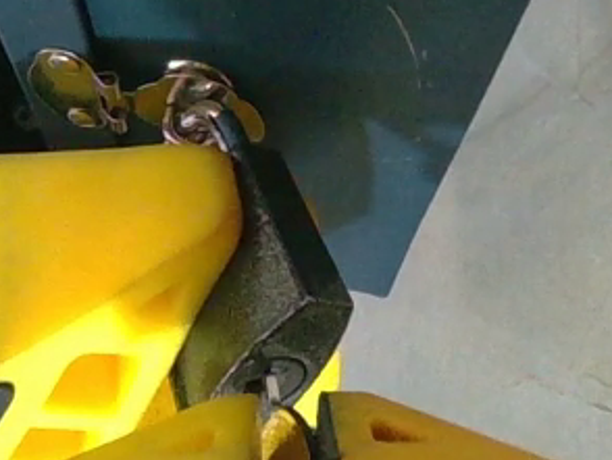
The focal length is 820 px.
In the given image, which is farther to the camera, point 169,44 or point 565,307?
point 565,307

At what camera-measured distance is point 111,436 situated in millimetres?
111

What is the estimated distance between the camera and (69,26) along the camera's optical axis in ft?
0.363

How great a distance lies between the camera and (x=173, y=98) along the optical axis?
0.400ft

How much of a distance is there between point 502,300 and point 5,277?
124mm

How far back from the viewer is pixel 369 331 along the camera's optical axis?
0.238m

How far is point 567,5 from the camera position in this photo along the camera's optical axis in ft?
0.640

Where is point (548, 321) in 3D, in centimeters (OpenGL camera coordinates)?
(5.1, -1.9, -17.8)

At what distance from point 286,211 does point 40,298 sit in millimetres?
32

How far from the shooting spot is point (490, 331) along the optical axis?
19.4cm

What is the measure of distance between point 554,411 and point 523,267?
0.033 meters

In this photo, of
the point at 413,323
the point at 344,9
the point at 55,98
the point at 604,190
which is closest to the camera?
the point at 344,9

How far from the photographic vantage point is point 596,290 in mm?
169

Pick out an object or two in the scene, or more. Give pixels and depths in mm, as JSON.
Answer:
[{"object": "small dark square padlock", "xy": [284, 284], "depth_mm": 96}]

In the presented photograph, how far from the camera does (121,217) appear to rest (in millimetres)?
104

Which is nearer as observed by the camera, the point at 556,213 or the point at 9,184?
the point at 9,184

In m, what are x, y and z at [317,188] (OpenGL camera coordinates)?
(0.002, 0.008, -0.146)
